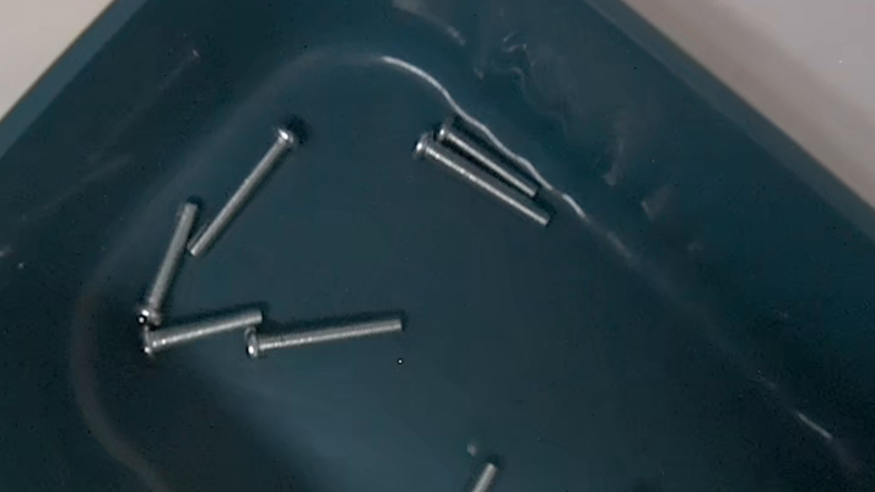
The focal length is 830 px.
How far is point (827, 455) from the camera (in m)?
0.228
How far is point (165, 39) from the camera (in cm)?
19.7
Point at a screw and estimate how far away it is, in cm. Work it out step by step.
Position in the image: (282, 145)
Edge pixels: (189, 254), (294, 129)
Apparent size = sqrt((294 - 189)**2 + (254 - 129)**2) = 163 px
Physical size ~ 4.5 cm
Depth = focal length * physical size / apparent size = 830 * 4.5 / 163 = 22.9 cm
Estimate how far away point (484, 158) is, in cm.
24.0
